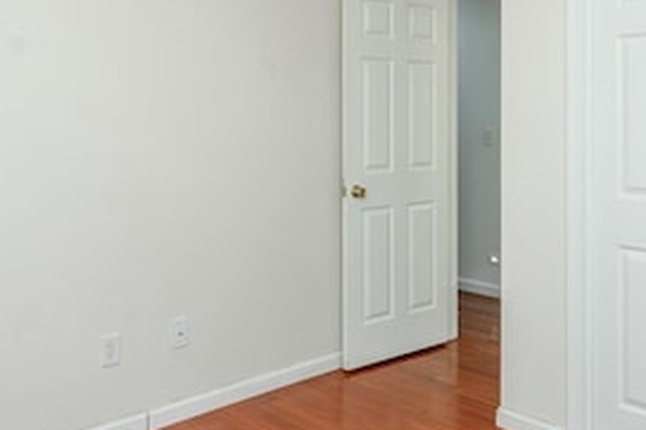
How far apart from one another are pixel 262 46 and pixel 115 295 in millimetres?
1334

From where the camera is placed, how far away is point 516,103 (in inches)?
118

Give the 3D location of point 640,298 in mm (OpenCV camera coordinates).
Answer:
(1196, 306, 2725)

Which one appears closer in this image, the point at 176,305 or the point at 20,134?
the point at 20,134

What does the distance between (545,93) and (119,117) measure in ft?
5.75

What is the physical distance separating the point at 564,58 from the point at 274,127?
4.67ft

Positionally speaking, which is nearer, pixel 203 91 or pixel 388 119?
pixel 203 91

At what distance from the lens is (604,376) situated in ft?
9.38

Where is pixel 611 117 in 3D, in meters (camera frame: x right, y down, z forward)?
(1.11, -0.38, 2.73)

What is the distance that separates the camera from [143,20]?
9.99 feet

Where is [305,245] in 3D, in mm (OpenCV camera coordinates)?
(-87, 146, 3733)

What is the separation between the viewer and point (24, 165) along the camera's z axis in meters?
2.78

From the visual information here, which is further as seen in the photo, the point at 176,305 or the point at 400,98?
the point at 400,98

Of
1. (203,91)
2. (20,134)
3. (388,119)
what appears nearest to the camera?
(20,134)

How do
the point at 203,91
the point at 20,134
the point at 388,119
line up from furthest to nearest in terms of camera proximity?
the point at 388,119, the point at 203,91, the point at 20,134

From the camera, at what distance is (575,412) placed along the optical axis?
2890 millimetres

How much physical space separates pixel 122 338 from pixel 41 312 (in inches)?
14.5

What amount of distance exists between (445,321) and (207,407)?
1.57m

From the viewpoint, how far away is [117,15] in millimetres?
2965

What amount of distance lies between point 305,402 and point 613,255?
5.13 ft

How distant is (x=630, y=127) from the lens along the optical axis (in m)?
2.68

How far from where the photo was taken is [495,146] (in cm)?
544

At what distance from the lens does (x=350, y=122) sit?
3.74 meters
